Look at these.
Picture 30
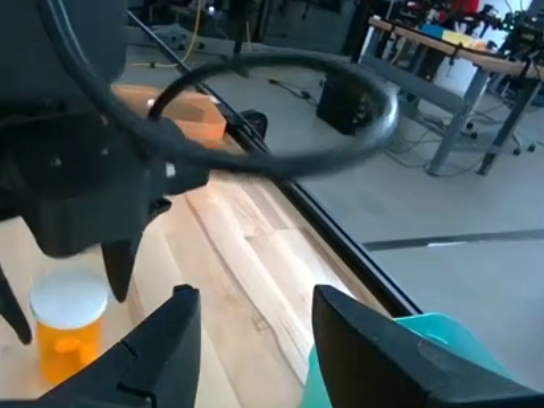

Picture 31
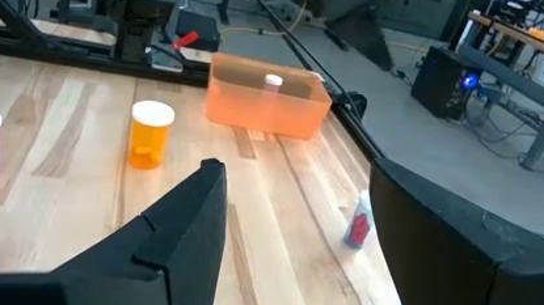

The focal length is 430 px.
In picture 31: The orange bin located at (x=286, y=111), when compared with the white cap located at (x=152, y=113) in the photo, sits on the right.
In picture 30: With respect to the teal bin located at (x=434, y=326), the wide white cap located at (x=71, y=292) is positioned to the left in the frame.
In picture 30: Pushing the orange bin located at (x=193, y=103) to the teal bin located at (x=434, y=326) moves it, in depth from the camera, closer
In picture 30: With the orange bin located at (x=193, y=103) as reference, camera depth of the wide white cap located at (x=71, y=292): closer.
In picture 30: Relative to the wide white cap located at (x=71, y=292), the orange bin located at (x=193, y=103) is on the right in the image.
